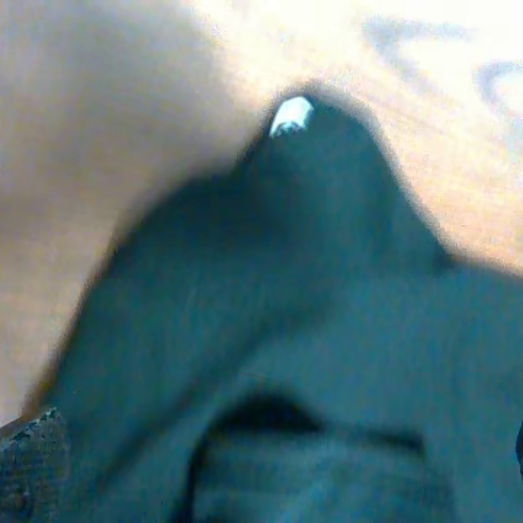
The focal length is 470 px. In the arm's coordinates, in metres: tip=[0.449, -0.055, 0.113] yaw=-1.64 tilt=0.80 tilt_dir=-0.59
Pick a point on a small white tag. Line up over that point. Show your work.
Small white tag: at (291, 118)
Going straight down, the gripper lands at: (151, 393)
Offset right in the image: about 0.061 m
Offset up in the image: about 0.140 m
Image right, in the arm's axes = (cos(yaw), sin(yaw)) = (cos(-1.64), sin(-1.64)) = (-0.069, -0.998)
Image up, in the arm's axes = (-sin(yaw), cos(yaw)) = (0.998, -0.069)
Move = offset right * image right + offset up * image up = 0.061 * (-0.069, -0.998) + 0.140 * (0.998, -0.069) = (0.136, -0.071) m
Target = tip + move = (0.449, -0.055) + (0.136, -0.071) = (0.585, -0.126) m
Length of the move = sqrt(0.136^2 + (-0.071)^2) = 0.153 m
Lined up before the move (within 0.02 m)? 0.153 >= 0.02, so no
